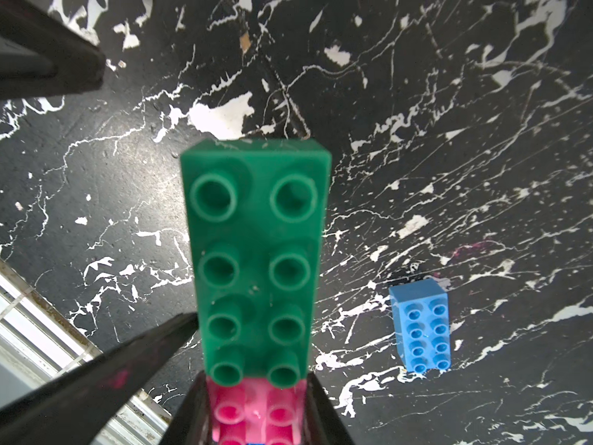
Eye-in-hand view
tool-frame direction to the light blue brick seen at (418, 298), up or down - Down
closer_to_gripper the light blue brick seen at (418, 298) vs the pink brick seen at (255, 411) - The pink brick
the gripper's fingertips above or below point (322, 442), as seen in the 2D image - Above
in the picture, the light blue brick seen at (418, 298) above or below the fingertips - Above
